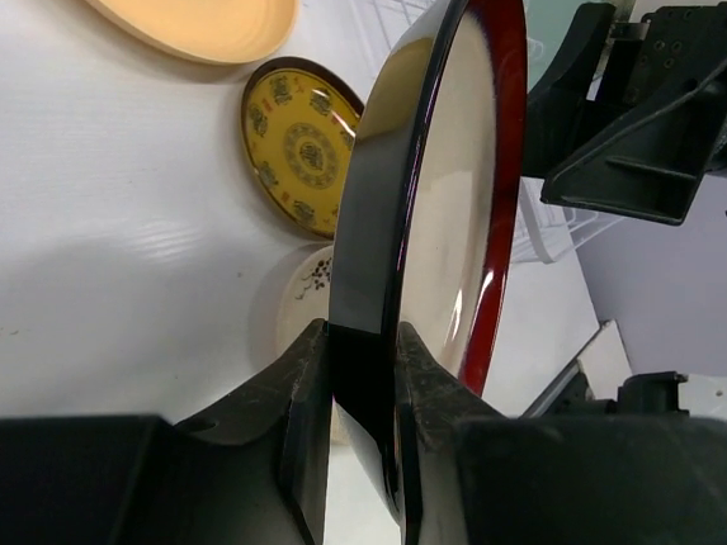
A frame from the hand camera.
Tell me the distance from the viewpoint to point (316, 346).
Around 11.5 cm.

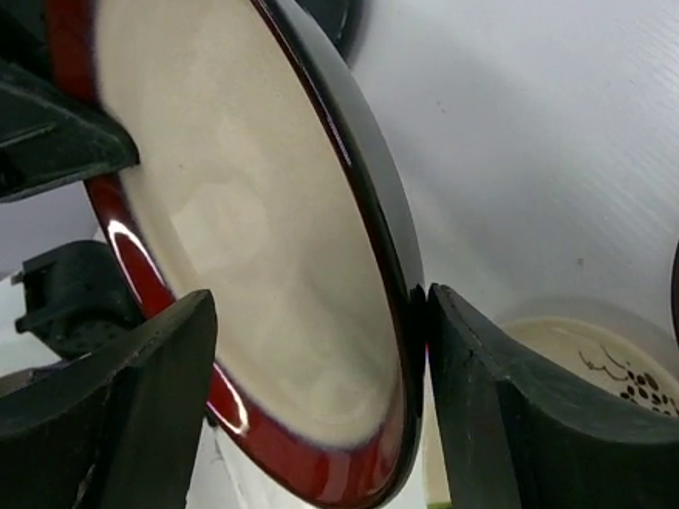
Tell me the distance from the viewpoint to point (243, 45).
Around 16.1 cm.

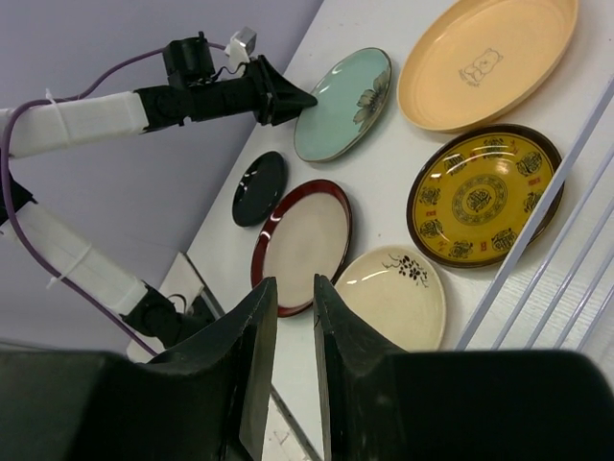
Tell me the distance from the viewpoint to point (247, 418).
Around 6.8 cm.

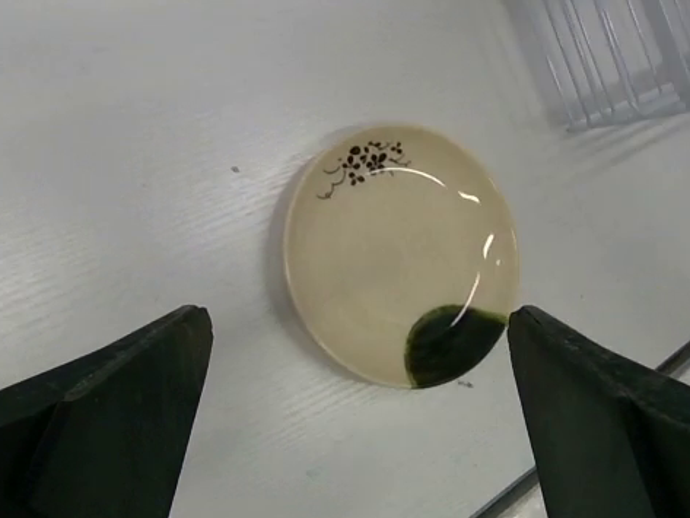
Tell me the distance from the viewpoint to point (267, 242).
Around 30.5 cm.

